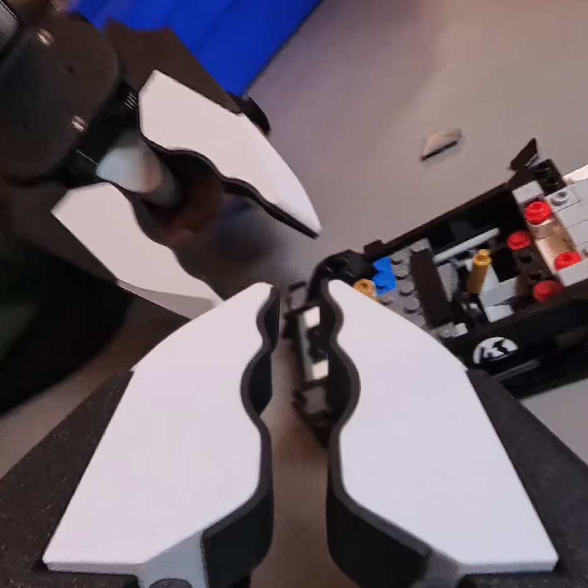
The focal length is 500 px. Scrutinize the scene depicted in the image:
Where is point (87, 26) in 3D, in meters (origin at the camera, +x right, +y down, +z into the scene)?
(-0.084, -0.109, 0.215)

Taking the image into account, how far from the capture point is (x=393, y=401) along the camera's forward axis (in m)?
0.09

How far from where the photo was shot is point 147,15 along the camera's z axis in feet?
1.14

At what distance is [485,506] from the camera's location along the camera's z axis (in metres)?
0.07

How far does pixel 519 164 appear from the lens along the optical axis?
0.21m

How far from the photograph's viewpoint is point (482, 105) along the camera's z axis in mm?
248

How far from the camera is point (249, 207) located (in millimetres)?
318

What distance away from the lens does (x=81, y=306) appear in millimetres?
337

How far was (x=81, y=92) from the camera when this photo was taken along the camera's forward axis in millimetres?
211

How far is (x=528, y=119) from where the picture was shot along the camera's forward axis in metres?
0.23
